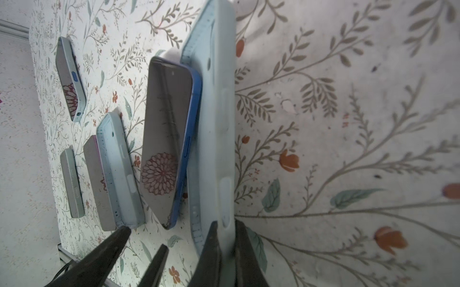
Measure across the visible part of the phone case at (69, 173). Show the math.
Real span ≈ 14.6 cm
Opposite edges: (65, 149), (78, 217)
Apparent span = √((78 - 65)² + (217 - 149)²) = 69 px
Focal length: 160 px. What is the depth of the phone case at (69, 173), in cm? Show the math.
Distance from the camera = focal length × real span / apparent span = 160 × 14.6 / 69 = 33.9 cm
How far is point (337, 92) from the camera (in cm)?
8.4
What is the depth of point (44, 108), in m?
0.507
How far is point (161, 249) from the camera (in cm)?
12.5
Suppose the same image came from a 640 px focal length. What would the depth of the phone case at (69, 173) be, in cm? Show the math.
Distance from the camera = focal length × real span / apparent span = 640 × 14.6 / 69 = 135.4 cm
